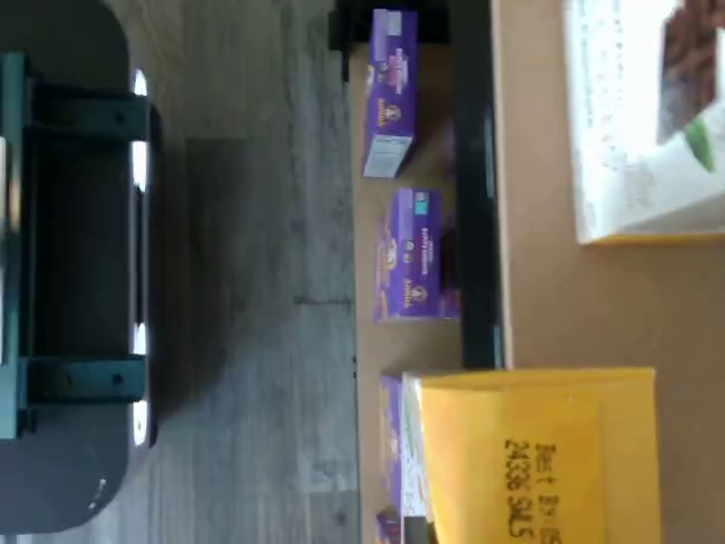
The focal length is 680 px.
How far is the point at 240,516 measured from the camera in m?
0.947

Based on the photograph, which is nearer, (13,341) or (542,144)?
(542,144)

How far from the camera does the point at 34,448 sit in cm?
61.2

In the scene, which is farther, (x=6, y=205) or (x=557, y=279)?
(x=6, y=205)

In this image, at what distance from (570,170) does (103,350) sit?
48.5 centimetres

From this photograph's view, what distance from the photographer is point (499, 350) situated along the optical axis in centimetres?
28.4

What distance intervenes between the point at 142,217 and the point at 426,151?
1.375 feet

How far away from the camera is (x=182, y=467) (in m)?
0.945

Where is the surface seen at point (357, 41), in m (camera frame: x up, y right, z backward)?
(0.338, -0.021, -0.955)

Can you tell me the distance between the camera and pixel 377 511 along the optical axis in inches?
35.57

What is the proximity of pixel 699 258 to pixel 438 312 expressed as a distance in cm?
45.2

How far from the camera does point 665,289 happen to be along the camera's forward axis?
28.0 cm

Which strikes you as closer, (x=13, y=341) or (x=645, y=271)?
(x=645, y=271)

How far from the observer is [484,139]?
0.302 m

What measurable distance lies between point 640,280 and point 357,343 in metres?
0.665

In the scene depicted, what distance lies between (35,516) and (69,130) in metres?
0.340

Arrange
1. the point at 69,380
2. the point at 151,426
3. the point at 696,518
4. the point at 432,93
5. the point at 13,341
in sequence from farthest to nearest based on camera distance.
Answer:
1. the point at 432,93
2. the point at 151,426
3. the point at 69,380
4. the point at 13,341
5. the point at 696,518

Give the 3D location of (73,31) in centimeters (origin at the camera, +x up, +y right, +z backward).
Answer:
(23.7, -28.0, -64.4)

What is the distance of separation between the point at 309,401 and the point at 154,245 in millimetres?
310

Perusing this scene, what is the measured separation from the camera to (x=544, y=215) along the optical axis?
27.8cm

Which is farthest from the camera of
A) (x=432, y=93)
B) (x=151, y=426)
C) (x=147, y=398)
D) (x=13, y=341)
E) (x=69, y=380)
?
(x=432, y=93)

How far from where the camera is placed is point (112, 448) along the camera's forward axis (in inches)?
24.48

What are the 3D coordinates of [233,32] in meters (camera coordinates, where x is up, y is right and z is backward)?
(0.371, -0.204, -1.013)
